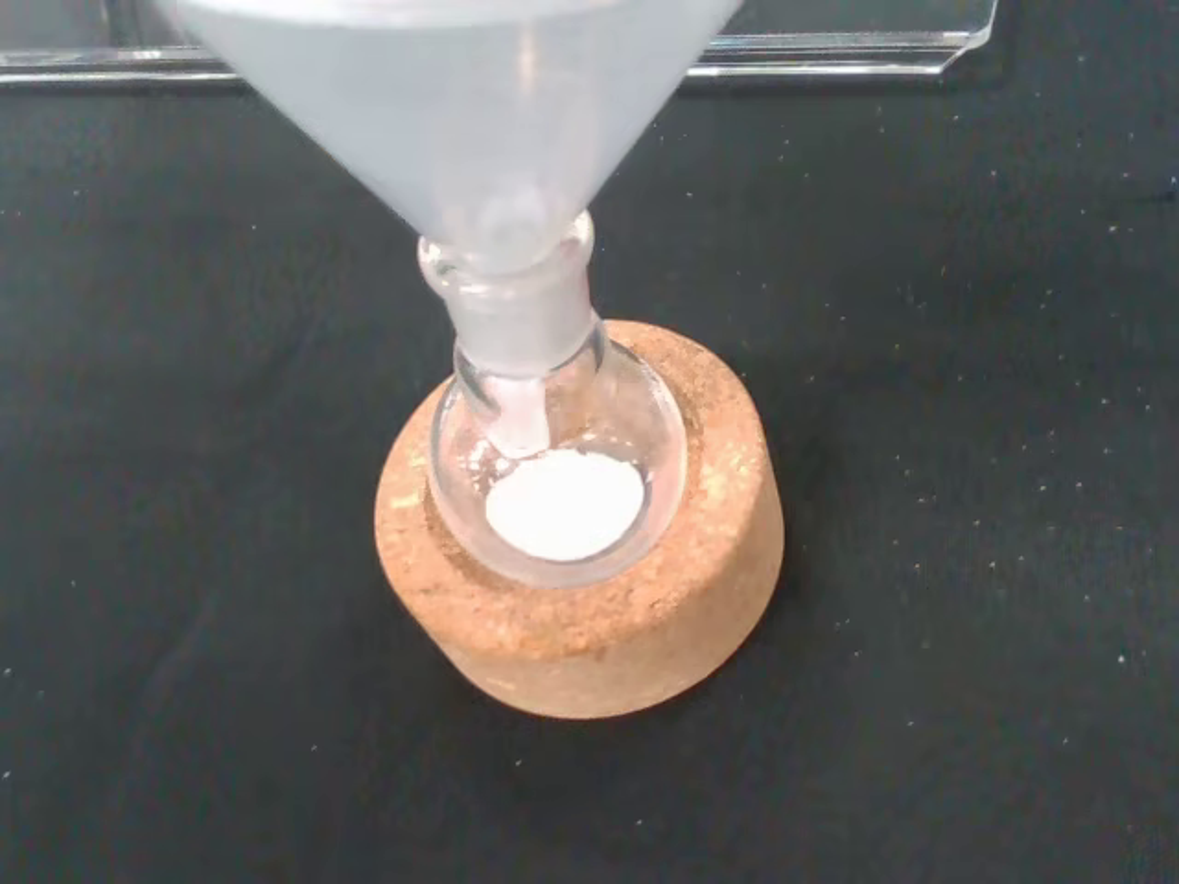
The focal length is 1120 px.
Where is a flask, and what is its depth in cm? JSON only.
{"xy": [549, 461], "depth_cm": 20.5}
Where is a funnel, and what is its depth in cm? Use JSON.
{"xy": [461, 109], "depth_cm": 11.3}
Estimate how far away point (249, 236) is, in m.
0.34
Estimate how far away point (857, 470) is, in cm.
23.8
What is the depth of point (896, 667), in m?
0.21
